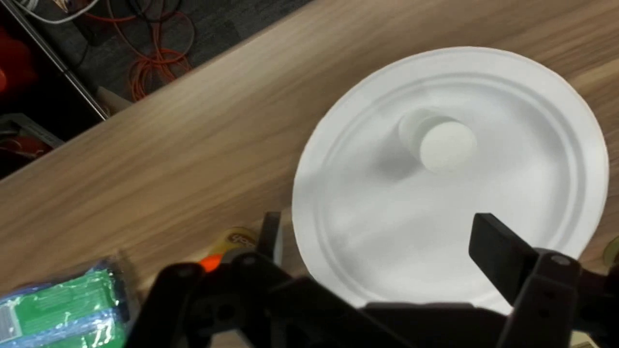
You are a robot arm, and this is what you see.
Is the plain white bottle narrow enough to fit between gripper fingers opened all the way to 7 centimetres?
yes
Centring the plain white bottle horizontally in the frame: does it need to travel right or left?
left
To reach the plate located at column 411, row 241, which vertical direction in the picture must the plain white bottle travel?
down
